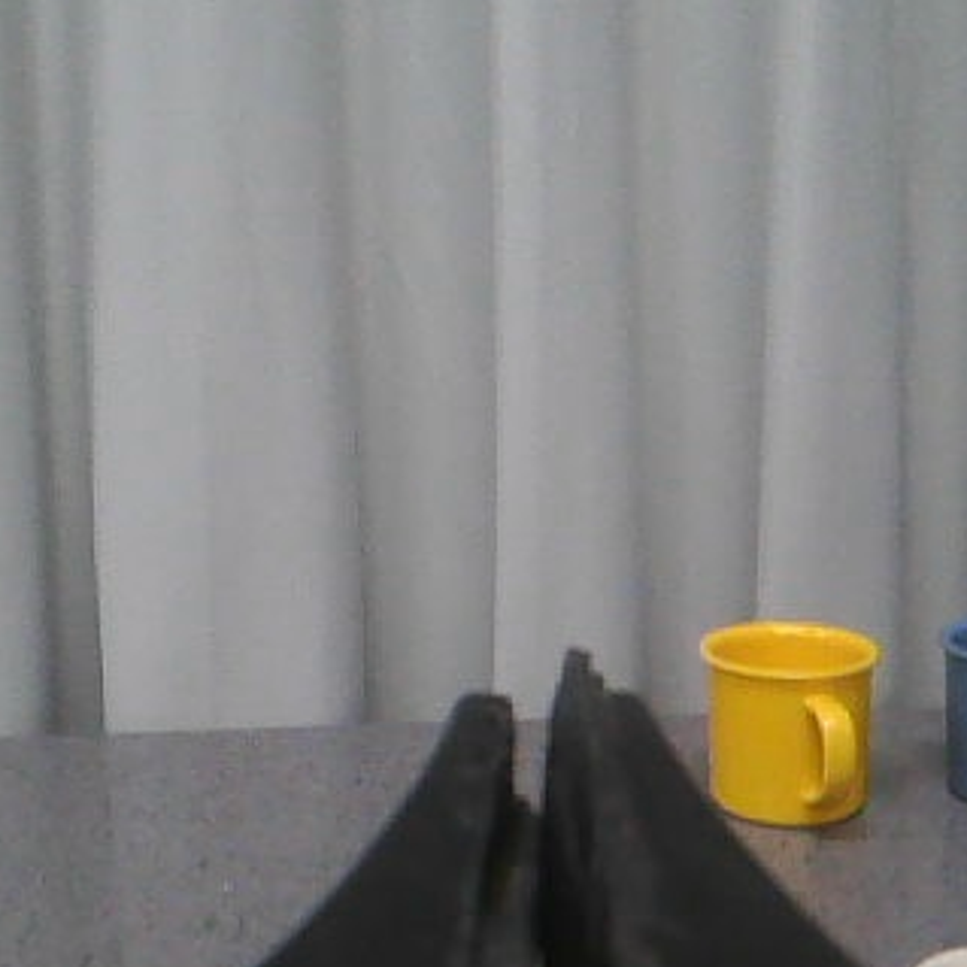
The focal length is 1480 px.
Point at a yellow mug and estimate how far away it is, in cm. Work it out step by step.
Pixel: (786, 680)
Opposite edges: (710, 724), (871, 724)
Size in the image = 871 - 710 = 161 px
Physical size: about 6.6 cm
Distance = focal length * physical size / size in the image = 1480 * 6.6 / 161 = 60.7 cm
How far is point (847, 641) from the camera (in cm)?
64.5
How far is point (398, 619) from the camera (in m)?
0.768
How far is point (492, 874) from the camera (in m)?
0.096
